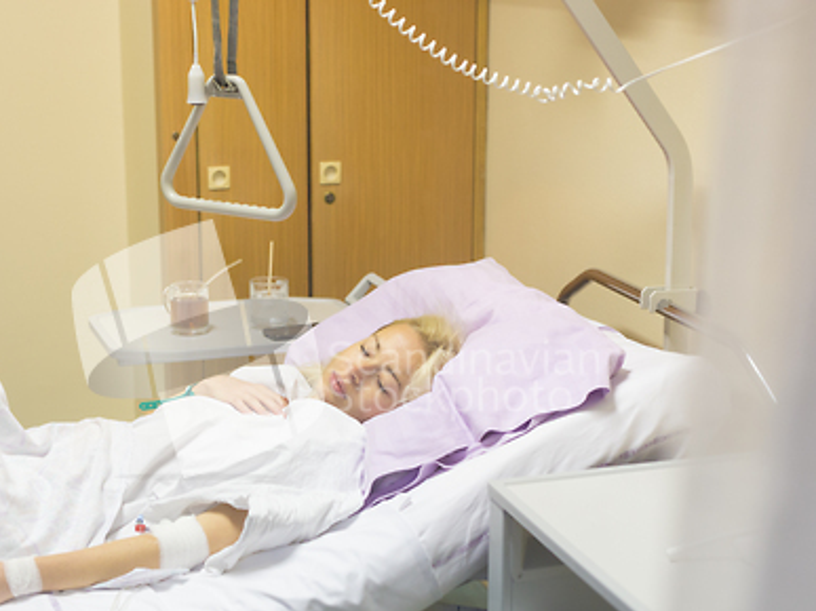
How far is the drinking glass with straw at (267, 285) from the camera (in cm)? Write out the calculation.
Endpoints: (272, 241), (265, 328)
Real size ≈ 22.1 cm
Apparent size = sqrt((272 - 265)^2 + (328 - 241)^2) = 87 px
Focal length ≈ 810 px
Distance from the camera = focal length * real size / apparent size = 810 * 22.1 / 87 = 205.8 cm
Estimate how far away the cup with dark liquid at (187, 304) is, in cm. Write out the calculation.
Endpoints: (187, 280), (187, 335)
Real size ≈ 12.9 cm
Apparent size = 335 - 280 = 55 px
Distance from the camera = focal length * real size / apparent size = 810 * 12.9 / 55 = 190.0 cm
